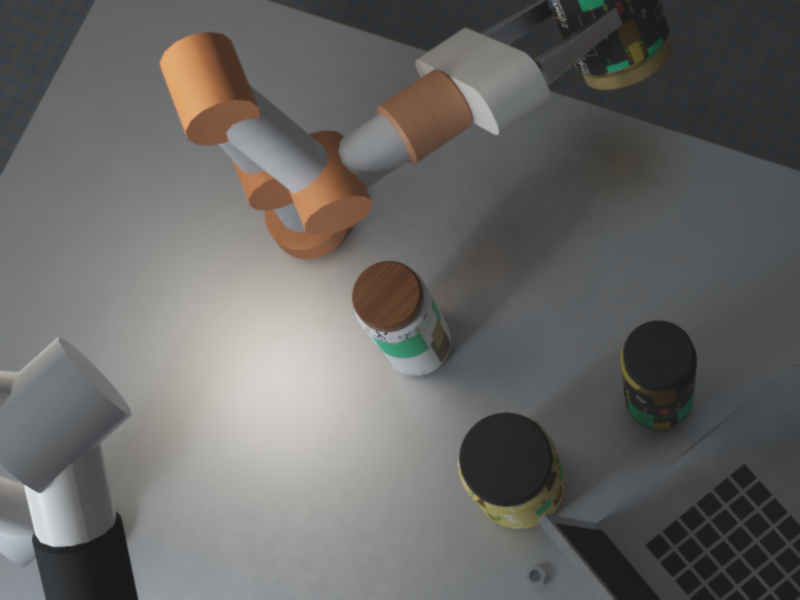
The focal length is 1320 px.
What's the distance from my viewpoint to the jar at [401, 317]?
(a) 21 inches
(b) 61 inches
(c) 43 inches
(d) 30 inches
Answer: c
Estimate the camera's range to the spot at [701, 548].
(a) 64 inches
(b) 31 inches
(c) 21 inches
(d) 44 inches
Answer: d
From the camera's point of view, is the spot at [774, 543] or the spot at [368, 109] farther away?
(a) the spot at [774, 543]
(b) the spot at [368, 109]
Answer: b
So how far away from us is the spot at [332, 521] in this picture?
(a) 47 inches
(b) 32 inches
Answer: a
